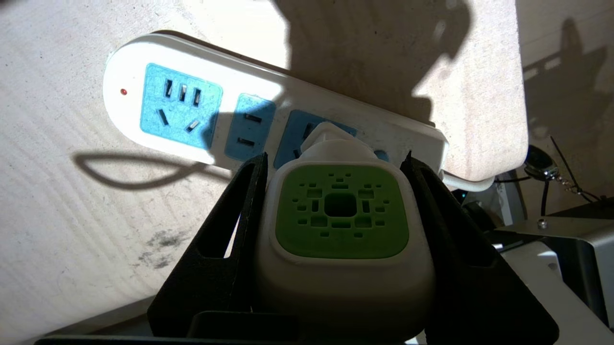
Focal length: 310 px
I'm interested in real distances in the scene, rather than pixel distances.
Measured point to point, point [317, 97] and point [39, 235] are 0.223 metres apart.
Between point [490, 22] and point [39, 235], the one more in the foreground is point [490, 22].
In this image, the depth of point [560, 58] is roughly 0.919 metres.
Relative to the camera, point [564, 304] sits at a depth of 0.285 metres.
Point [490, 22] and point [94, 103] sit about 0.226 metres from each other.
Point [94, 103] has a depth from the camera of 0.182 metres.
The estimated depth of point [211, 58] from the camera is 0.146 metres.
The z-distance from the camera to point [317, 97] is 0.156 metres.
